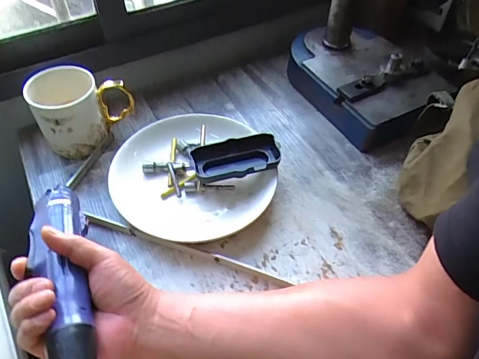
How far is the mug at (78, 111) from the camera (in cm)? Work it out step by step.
Edges: (40, 70), (90, 154)
Physical size ≈ 13.0 cm
Size in the image = √((90 - 40)² + (154 - 70)²) = 98 px
Focal length ≈ 390 px
Distance = focal length × physical size / size in the image = 390 × 13.0 / 98 = 51.7 cm
